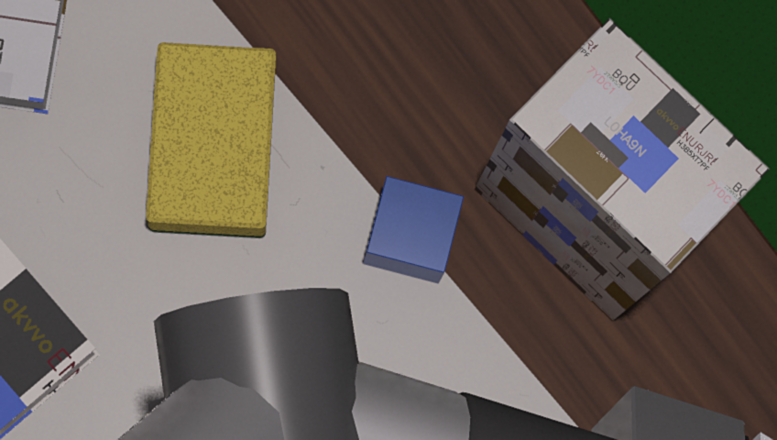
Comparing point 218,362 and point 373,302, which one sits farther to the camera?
point 373,302

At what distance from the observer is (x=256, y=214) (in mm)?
1131

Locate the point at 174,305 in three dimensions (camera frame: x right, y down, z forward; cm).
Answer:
(-10.6, 4.2, 115.5)

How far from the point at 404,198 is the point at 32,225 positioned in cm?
18.6

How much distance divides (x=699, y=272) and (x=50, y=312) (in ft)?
1.057

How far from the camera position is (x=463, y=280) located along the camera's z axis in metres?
1.166

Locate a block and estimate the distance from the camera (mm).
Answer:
(413, 230), 1129 mm

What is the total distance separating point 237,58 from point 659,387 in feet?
0.867

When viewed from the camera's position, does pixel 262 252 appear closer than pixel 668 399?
No

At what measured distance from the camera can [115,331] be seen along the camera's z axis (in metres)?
1.152

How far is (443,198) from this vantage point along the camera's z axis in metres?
1.132

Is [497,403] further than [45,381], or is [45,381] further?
[45,381]

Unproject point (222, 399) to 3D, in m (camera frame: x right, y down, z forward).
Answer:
(-0.058, 0.063, 0.821)

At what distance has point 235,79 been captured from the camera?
114.1cm

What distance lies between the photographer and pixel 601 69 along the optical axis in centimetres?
101.3

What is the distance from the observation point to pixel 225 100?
1.139 metres

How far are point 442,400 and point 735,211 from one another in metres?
0.355

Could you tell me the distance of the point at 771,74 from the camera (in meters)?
2.174
